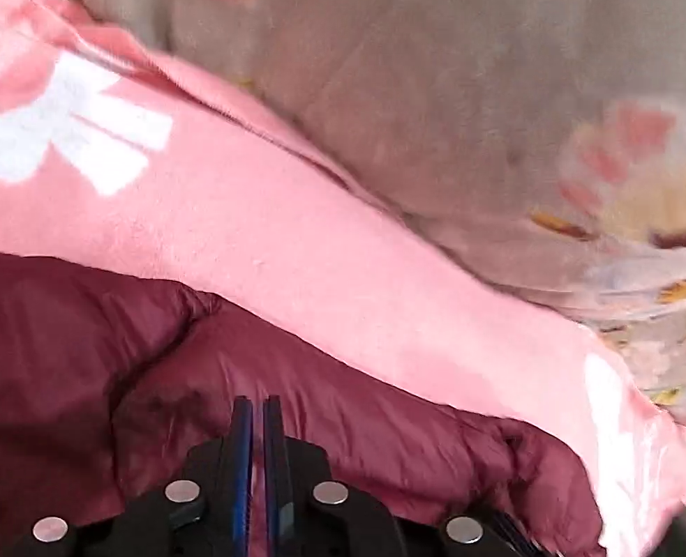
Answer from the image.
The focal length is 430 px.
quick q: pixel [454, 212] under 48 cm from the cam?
Yes
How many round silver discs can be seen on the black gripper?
There are four round silver discs on the gripper.
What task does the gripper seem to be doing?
Handling or picking up clothes or fabric.
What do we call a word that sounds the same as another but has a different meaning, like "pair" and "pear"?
It is called a homophone.
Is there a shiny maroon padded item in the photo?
Yes, there is.
